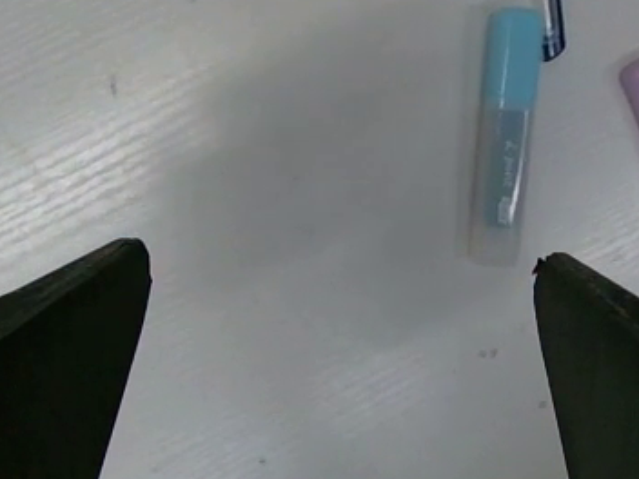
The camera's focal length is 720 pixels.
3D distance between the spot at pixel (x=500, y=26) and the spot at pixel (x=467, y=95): 35 mm
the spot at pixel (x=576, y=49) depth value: 327 mm
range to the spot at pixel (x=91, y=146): 309 mm
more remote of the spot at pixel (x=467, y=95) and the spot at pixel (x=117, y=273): the spot at pixel (x=467, y=95)
